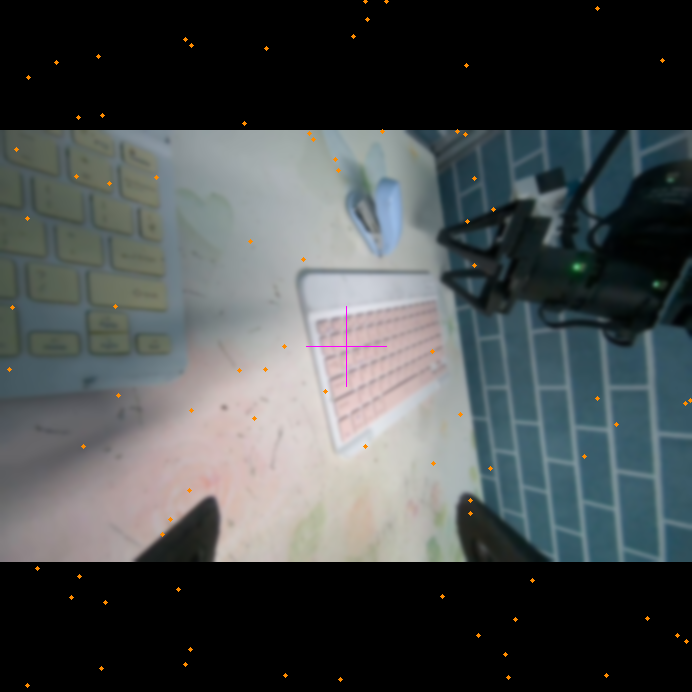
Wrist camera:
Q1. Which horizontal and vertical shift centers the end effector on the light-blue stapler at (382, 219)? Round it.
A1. Right by 4 centimetres, then up by 10 centimetres

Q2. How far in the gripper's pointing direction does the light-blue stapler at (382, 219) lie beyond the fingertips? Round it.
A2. 21 centimetres

